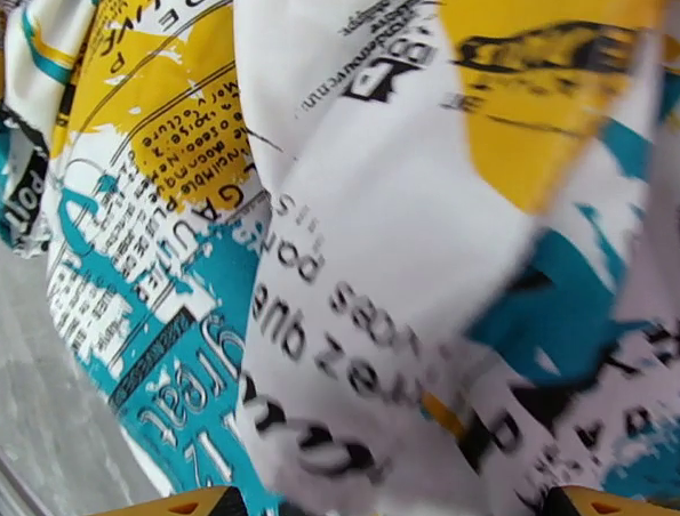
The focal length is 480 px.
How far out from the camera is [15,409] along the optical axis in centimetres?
23.2

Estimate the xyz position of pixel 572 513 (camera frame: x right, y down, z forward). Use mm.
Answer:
(41, 47, 71)

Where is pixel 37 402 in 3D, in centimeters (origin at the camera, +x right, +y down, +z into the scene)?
(-17.5, 7.8, 22.0)

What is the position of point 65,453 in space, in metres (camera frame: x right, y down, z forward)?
(-0.153, 0.103, 0.211)

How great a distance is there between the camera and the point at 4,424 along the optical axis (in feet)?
0.795

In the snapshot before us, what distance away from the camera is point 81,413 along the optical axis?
0.661 ft

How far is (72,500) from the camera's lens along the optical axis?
213 mm

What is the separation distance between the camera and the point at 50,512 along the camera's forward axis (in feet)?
0.743

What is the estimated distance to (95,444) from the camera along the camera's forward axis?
0.199m

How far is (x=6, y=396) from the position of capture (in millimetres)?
237

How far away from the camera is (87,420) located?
0.200 meters

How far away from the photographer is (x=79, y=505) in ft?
0.691
